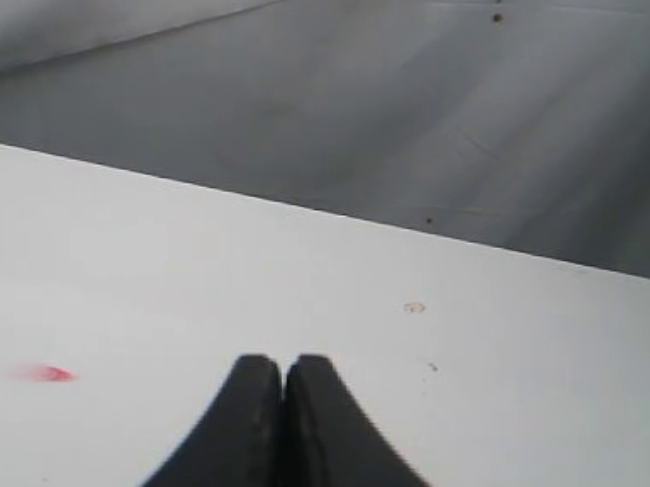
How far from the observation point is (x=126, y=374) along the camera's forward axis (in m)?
0.469

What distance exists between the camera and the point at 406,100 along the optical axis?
98.8 centimetres

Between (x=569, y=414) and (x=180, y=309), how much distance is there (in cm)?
24.9

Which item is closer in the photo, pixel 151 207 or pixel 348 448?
pixel 348 448

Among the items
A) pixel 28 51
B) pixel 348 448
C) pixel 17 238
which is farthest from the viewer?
pixel 28 51

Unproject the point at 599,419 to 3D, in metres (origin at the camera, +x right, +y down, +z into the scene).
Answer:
(0.166, 0.107, 0.524)

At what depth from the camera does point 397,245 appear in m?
0.693

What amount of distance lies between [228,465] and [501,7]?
2.992 feet

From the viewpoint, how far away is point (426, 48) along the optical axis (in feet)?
3.131

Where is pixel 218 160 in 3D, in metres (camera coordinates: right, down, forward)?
(-0.133, -0.103, 1.031)

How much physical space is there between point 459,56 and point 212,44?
0.922 feet

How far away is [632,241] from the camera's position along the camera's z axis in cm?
106.1

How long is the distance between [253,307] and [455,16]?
0.514 meters

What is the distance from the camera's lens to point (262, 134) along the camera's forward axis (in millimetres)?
1015

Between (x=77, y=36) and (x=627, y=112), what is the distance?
2.078 feet

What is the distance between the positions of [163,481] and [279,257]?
55.1 centimetres

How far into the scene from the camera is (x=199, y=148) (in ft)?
3.356

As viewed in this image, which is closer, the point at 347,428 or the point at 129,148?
the point at 347,428

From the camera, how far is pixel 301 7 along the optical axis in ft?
3.068

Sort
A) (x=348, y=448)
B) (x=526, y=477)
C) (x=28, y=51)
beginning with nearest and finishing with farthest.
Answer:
(x=348, y=448)
(x=526, y=477)
(x=28, y=51)

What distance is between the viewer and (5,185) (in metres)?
0.652

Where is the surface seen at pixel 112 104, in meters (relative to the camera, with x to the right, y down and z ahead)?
(-0.255, -0.167, 0.990)

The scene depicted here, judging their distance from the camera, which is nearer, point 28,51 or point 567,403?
point 567,403
